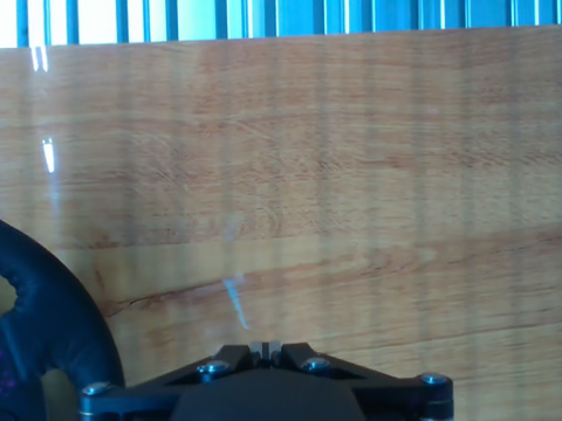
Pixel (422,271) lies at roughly 0.45 m from the camera.
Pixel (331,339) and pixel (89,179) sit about 0.24 m from each other.
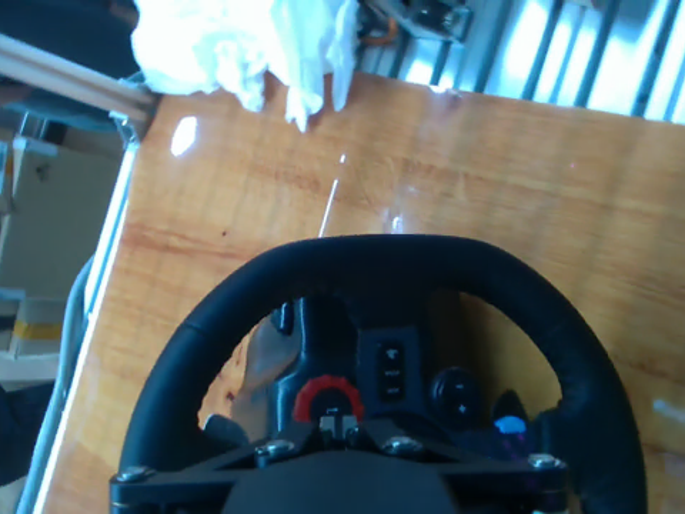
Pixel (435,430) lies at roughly 0.35 m from the camera.
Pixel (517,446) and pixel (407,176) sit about 0.25 m from each other.
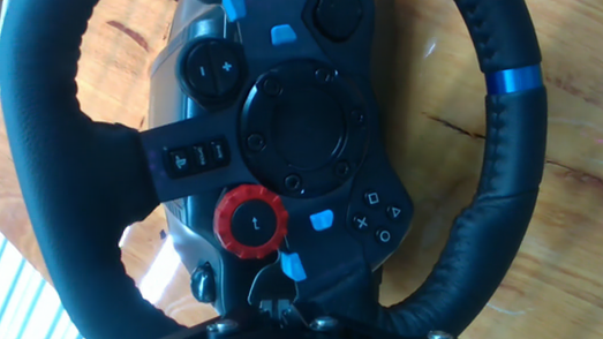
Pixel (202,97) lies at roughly 0.24 m from the camera.
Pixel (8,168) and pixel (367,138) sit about 0.51 m from each other.
